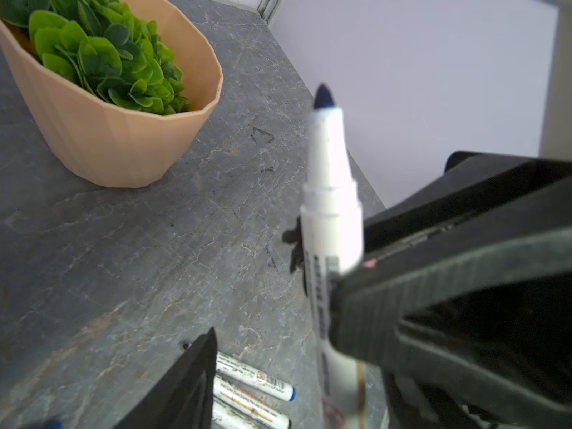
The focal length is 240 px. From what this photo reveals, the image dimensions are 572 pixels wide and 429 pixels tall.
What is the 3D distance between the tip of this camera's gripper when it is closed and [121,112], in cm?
15.7

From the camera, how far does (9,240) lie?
0.188 meters

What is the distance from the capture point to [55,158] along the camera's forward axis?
0.224 meters

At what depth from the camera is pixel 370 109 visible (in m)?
0.538

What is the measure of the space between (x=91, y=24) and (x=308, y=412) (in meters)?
0.370

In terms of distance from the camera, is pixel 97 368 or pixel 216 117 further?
pixel 216 117

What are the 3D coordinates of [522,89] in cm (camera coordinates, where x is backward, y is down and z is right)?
(-39.5, -19.8, 40.1)

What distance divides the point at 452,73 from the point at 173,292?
1.862 ft

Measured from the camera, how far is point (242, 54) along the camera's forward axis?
465 millimetres

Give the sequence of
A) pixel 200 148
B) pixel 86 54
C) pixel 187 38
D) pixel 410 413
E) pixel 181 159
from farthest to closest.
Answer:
pixel 200 148 → pixel 181 159 → pixel 187 38 → pixel 86 54 → pixel 410 413

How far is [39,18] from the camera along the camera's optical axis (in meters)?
0.141

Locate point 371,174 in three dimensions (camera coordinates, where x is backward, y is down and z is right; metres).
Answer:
(-0.577, -0.090, 0.209)

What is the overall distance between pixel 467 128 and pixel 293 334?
475 millimetres

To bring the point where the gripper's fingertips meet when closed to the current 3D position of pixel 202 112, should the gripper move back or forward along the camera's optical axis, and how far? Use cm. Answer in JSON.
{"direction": "forward", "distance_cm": 9.0}

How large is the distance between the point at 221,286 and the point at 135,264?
85 millimetres

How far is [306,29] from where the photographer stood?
1.886ft

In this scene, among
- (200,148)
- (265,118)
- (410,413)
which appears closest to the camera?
(410,413)

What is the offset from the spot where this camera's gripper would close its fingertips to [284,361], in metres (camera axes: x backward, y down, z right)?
(-0.179, 0.105, -0.003)

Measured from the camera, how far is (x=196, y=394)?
8.6 centimetres

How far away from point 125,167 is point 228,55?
334 mm

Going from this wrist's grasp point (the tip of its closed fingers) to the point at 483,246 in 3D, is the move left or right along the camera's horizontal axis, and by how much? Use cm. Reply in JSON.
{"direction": "right", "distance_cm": 3.9}

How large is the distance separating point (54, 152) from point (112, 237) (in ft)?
0.266

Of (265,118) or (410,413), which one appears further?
(265,118)

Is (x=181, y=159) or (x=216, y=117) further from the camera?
(x=216, y=117)

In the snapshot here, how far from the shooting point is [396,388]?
0.275ft

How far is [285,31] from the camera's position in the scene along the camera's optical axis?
1.997 feet

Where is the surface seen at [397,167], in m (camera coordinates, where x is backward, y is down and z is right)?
(-0.547, -0.102, 0.258)
